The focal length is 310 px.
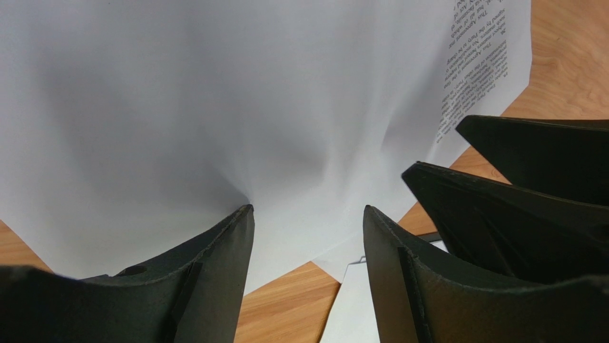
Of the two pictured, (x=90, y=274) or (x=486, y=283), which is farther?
(x=90, y=274)

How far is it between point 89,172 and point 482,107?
232 mm

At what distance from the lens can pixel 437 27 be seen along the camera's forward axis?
0.16m

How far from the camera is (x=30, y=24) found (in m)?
0.08

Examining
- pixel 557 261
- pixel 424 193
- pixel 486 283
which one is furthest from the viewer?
pixel 424 193

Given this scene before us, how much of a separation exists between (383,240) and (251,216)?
0.06 m

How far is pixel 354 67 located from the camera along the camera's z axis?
143 mm

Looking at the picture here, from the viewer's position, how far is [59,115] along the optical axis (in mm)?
94

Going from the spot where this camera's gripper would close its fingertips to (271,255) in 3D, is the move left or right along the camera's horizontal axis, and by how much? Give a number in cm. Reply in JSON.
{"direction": "left", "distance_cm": 2.0}

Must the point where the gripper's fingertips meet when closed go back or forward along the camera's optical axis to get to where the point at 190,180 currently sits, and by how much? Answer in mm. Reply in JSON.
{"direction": "back", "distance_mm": 23}

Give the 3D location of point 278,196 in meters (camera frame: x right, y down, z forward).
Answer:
(-0.015, 0.011, 0.155)

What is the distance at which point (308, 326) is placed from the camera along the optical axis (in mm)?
230

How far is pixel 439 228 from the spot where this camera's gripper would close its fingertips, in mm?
66

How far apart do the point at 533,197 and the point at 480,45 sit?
0.11 m

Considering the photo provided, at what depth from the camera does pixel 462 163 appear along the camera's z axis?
0.24 m

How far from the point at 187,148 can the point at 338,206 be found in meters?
0.10

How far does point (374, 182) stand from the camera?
191 mm

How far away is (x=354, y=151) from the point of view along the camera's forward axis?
0.17 meters

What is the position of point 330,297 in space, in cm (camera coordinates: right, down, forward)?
(1.6, 9.0, 22.8)

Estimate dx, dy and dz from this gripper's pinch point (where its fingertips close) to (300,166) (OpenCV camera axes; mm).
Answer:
(-3, -23, 5)

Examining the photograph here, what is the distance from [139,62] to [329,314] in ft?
0.70

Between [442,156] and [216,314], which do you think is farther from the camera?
[442,156]

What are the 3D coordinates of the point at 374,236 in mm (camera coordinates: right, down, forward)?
(26, 25, 123)

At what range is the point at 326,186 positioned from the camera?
170 mm

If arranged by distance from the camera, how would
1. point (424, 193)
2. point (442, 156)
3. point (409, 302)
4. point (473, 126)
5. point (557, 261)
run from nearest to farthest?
point (409, 302) → point (557, 261) → point (424, 193) → point (473, 126) → point (442, 156)

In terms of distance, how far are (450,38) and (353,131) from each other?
2.95 inches

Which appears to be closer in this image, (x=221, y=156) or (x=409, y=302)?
(x=409, y=302)
